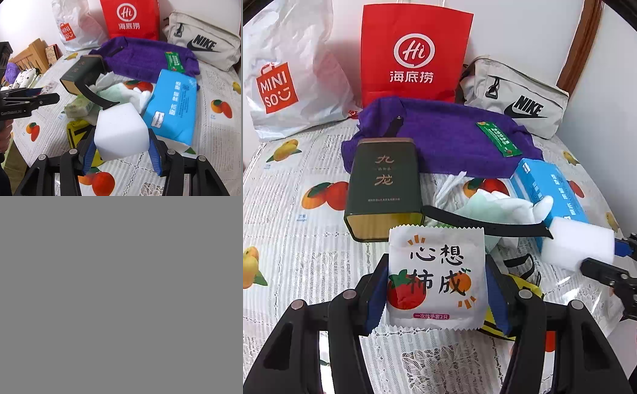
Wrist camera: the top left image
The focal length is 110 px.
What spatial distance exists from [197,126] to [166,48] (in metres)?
0.313

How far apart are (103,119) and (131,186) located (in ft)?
0.433

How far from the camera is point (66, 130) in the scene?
0.230 meters

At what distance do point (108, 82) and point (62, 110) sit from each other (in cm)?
15.3

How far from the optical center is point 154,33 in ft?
1.233

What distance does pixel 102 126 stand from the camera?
0.111 m

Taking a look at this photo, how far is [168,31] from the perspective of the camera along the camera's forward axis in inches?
14.41

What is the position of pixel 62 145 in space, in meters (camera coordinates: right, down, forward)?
(-0.134, 0.107, 0.206)

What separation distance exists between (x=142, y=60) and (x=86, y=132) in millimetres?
283

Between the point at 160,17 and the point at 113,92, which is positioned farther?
the point at 160,17

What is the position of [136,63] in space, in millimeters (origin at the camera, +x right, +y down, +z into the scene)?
(50, -113, 344)

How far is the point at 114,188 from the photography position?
14.1 cm

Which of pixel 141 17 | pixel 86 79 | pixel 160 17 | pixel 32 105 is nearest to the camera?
pixel 32 105

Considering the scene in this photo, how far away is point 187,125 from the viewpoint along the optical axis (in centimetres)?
13.8

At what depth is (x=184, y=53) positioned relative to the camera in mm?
330

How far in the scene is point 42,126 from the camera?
0.246m

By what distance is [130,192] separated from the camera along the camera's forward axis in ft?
0.435

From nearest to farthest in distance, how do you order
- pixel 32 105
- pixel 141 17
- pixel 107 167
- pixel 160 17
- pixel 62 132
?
1. pixel 32 105
2. pixel 107 167
3. pixel 62 132
4. pixel 141 17
5. pixel 160 17

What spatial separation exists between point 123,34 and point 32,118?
1.618ft

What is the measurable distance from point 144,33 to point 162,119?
38.6 cm

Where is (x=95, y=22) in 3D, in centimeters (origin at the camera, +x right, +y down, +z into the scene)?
(-12.1, -36.3, 41.8)

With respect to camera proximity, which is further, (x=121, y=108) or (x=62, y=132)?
(x=62, y=132)

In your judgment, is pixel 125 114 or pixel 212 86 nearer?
pixel 125 114
